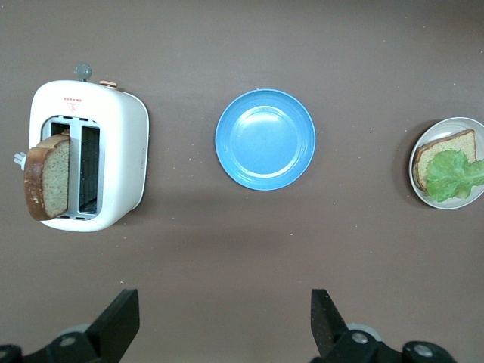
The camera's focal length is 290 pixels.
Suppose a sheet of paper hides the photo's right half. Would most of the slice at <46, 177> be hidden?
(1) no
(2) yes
1
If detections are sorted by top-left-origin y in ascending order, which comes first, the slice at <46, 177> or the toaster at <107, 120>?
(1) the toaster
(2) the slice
1
